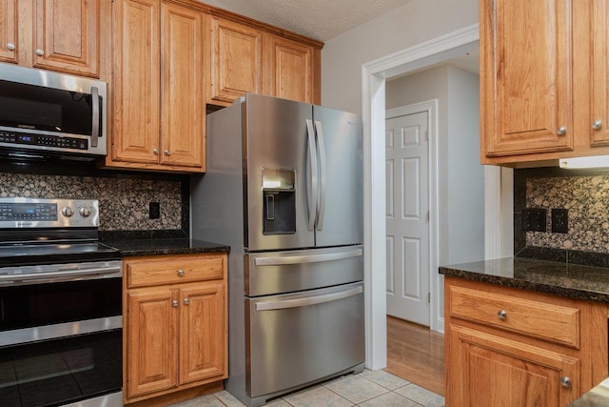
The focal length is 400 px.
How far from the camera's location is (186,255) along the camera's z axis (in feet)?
7.72

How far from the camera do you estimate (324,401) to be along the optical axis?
7.87 feet

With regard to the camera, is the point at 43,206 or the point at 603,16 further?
the point at 43,206

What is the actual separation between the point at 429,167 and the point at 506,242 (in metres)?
1.87

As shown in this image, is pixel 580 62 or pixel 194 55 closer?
pixel 580 62

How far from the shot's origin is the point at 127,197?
8.93 ft

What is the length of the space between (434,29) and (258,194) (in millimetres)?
1466

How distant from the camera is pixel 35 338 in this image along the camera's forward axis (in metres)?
1.88

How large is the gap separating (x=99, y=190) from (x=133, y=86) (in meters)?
0.71

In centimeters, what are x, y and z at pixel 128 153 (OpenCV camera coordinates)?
(-106, -30, 242)

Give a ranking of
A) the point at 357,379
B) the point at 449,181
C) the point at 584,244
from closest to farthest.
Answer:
1. the point at 584,244
2. the point at 357,379
3. the point at 449,181

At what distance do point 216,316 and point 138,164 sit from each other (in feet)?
3.43

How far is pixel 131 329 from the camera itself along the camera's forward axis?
7.11ft

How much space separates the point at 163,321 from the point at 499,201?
6.39 feet

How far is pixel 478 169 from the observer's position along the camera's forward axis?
161 inches

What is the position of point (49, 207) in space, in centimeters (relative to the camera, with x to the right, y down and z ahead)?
(-150, 2, 235)

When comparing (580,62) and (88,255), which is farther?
(88,255)

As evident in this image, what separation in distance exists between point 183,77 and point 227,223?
0.99m

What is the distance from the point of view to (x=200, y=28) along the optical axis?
266 centimetres

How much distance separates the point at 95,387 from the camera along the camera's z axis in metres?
2.05

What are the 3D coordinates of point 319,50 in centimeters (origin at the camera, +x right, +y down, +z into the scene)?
(12, -125, 329)

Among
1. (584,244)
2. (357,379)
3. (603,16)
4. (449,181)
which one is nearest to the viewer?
(603,16)

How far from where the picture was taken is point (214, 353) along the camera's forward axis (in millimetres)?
2439
